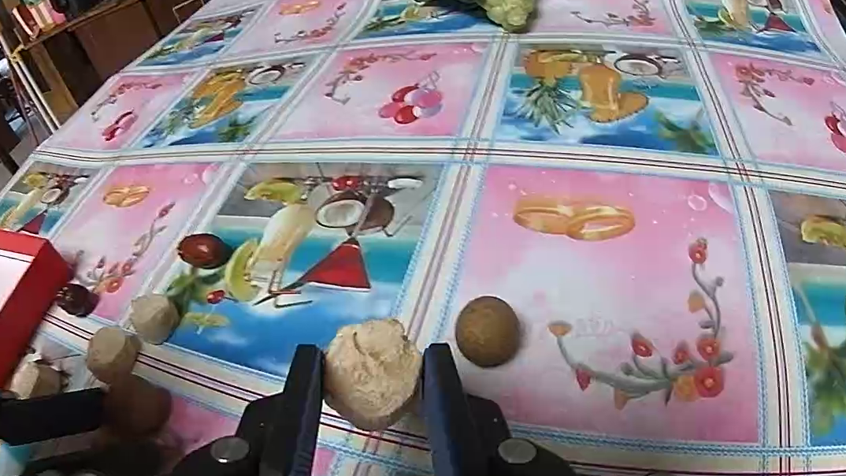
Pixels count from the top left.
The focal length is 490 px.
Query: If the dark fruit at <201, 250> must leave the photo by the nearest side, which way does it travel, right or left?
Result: left
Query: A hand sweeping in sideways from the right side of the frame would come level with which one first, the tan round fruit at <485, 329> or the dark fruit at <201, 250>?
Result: the tan round fruit
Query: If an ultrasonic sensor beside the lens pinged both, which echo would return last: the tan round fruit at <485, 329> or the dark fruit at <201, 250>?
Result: the dark fruit
